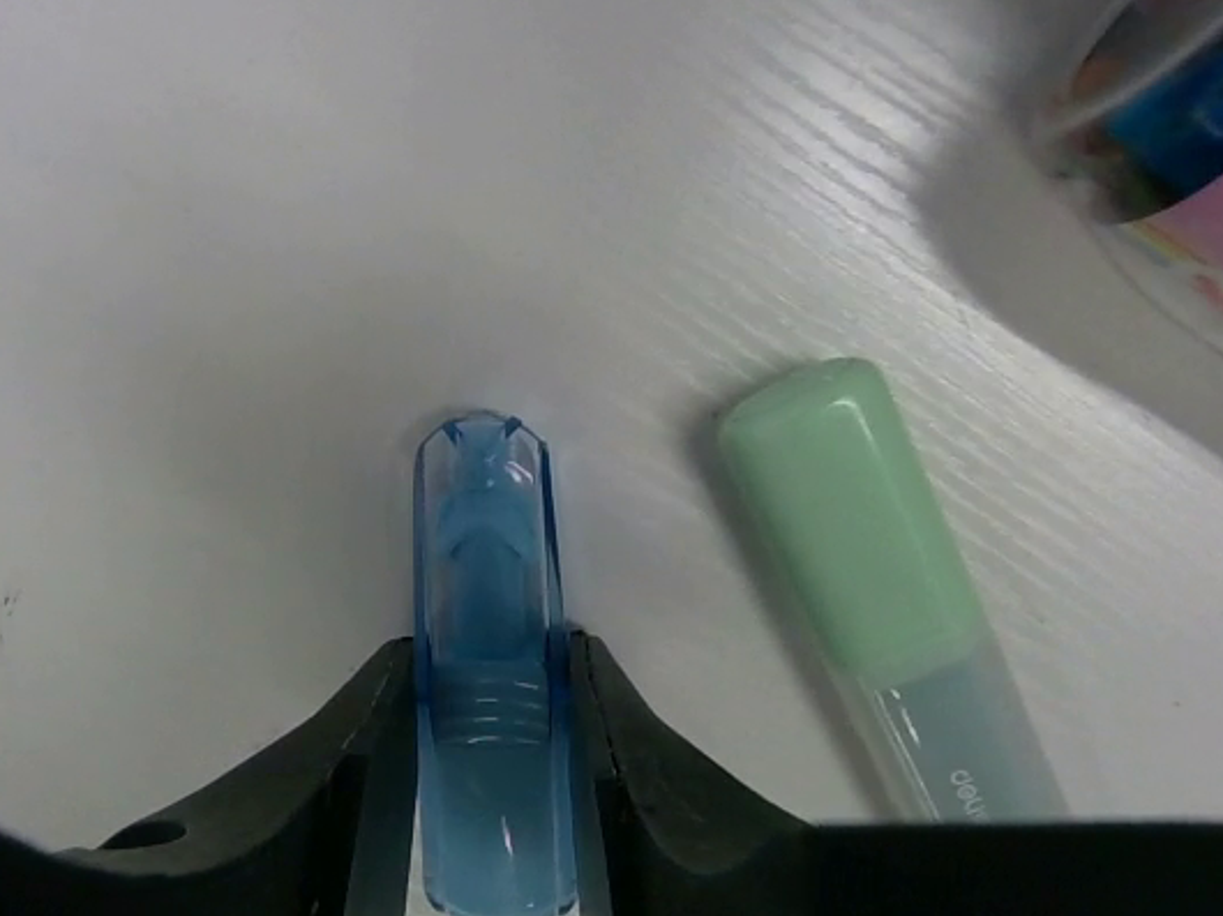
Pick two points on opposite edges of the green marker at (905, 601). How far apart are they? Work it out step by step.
Actual size ~ 2.2 cm
Edge pixels: (822, 638), (968, 575)
Apparent size = sqrt((968 - 822)**2 + (638 - 575)**2) = 159 px
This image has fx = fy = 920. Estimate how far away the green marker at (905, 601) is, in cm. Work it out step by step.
Depth = focal length * actual size / apparent size = 920 * 2.2 / 159 = 12.7 cm
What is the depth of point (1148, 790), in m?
0.147
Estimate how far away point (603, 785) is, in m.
0.086
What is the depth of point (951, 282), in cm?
12.9
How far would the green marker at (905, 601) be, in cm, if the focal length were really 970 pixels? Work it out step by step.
Depth = focal length * actual size / apparent size = 970 * 2.2 / 159 = 13.4 cm
